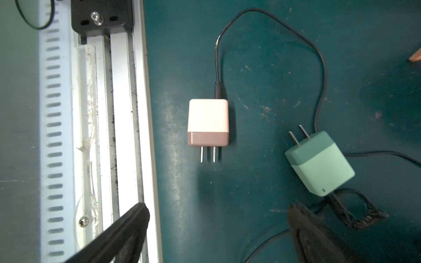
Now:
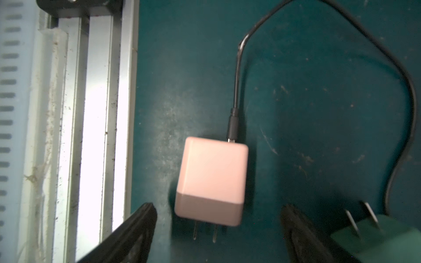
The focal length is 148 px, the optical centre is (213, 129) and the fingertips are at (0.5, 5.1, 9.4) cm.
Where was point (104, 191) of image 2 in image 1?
[135, 153]
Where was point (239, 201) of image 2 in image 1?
[226, 130]
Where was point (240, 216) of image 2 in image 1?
[227, 139]
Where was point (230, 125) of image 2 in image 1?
[215, 90]
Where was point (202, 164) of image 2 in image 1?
[201, 113]
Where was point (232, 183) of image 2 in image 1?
[220, 121]
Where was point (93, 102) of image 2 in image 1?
[119, 92]
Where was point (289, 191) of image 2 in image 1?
[258, 129]
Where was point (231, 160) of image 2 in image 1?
[217, 109]
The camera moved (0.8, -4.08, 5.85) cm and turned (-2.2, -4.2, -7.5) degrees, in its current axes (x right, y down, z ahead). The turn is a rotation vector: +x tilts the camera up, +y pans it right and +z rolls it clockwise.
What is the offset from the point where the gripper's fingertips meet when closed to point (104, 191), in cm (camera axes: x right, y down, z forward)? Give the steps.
In image 1: (135, 153)
Lens distortion: small
Corrected for the turn = (135, 153) rotated by (2.2, 4.2, 7.5) degrees = (147, 137)
Disparity in y = 137 - 191 = -54 px
Pixels from centre = 137 - 129 = 8 px
Depth = (focal length · move down - pixels from centre · move ahead) / disparity = (148 · (-4.08) - 8 · 5.85) / (-54) = (-603.84 - 46.8) / (-54) = -650.64 / (-54) = 12.0 cm
Right of the camera ≈ -8.9 cm
Down from the camera ≈ 4.7 cm
From the fingertips = (right, down, depth) - fingertips = (-8.9, 4.7, 12.0) - (0.5, 5.1, 9.4) = (-9.4, -0.4, 2.6) cm
Between the fingers? no
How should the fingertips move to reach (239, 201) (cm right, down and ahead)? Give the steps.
In image 1: (226, 130)
Lens distortion: small
Corrected for the turn = (226, 130) rotated by (2.2, 4.2, 7.5) degrees = (237, 127)
Disparity in y = 127 - 201 = -74 px
Pixels from centre = 127 - 129 = -2 px
Depth = (focal length · move down - pixels from centre · move ahead) / disparity = (148 · (-4.08) - (-2) · 5.85) / (-74) = (-603.84 - (-11.7)) / (-74) = -592.14 / (-74) = 8.0 cm
Right of the camera ≈ 1.4 cm
Down from the camera ≈ 3.7 cm
From the fingertips = (right, down, depth) - fingertips = (1.4, 3.7, 8.0) - (0.5, 5.1, 9.4) = (0.9, -1.4, -1.4) cm
Between the fingers? no
